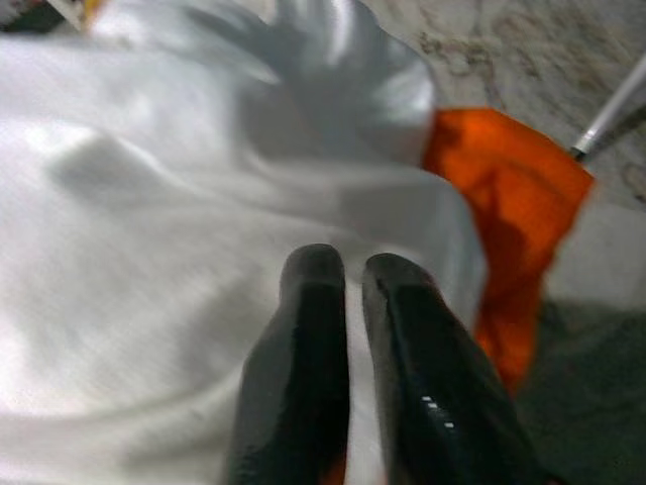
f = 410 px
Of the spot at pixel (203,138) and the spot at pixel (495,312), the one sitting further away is the spot at pixel (495,312).
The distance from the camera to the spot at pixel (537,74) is 886 millimeters.
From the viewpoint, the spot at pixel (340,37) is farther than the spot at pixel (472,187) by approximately 32 millimeters.
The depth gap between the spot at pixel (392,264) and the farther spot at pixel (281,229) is 38 millimeters.
